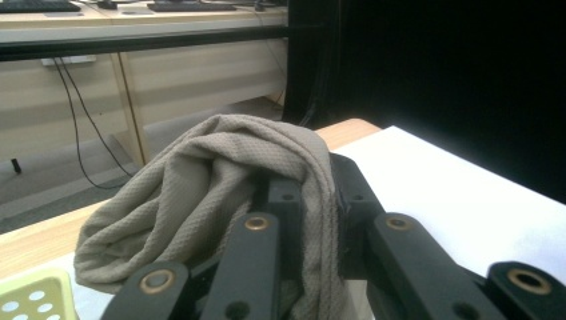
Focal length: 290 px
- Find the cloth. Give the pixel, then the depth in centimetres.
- (x=199, y=180), 10.0 cm
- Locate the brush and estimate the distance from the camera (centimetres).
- I don't see the brush anywhere in the frame.
